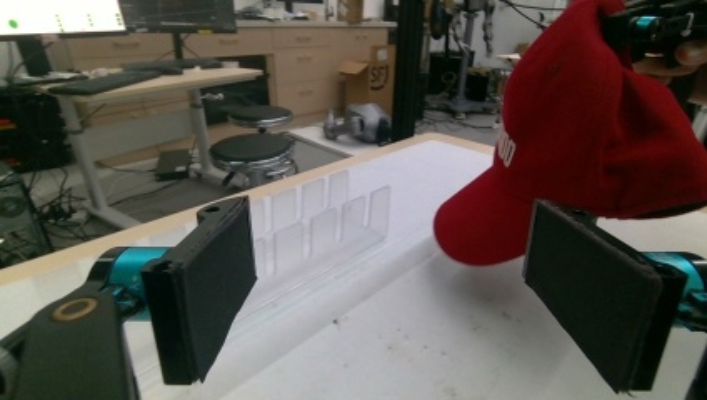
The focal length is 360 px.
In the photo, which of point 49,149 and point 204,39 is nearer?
point 49,149

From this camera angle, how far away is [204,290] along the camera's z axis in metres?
0.072

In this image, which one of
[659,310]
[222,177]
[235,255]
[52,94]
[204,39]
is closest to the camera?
[659,310]

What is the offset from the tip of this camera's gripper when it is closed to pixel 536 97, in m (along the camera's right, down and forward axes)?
(0.116, -0.078, 0.135)

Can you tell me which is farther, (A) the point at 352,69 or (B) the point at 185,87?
(A) the point at 352,69

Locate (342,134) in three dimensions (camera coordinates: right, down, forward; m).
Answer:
(-0.086, -0.507, 2.796)

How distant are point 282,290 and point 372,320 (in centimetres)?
8.5

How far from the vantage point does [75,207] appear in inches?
69.15

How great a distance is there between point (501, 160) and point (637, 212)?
95 millimetres

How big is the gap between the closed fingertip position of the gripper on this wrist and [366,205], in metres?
0.254

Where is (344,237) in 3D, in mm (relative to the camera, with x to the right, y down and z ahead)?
(-9, 37, 361)

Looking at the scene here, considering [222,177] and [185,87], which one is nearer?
[185,87]

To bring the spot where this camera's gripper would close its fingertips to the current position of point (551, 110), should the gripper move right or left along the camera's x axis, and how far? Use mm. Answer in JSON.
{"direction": "right", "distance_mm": 124}

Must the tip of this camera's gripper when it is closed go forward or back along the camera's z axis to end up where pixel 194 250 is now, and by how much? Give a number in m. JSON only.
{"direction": "back", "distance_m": 0.043}

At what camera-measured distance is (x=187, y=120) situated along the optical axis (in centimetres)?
193.1

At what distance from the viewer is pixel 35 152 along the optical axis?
211.1 centimetres

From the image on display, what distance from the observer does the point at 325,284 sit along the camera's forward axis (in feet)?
1.130

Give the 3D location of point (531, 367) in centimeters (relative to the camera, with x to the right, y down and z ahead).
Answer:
(13.0, 12.3, 26.4)

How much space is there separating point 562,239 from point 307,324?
249mm

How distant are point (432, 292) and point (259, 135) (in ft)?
4.273

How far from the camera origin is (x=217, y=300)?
0.256 feet

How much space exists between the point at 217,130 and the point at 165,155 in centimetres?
43.6

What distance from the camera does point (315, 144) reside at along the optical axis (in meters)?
2.691

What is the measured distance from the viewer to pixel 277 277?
0.317 meters

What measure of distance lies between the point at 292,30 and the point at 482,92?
200.1cm

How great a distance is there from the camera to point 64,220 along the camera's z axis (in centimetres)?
168.5

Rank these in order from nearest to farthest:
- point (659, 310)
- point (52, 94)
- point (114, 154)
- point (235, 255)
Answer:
1. point (659, 310)
2. point (235, 255)
3. point (52, 94)
4. point (114, 154)
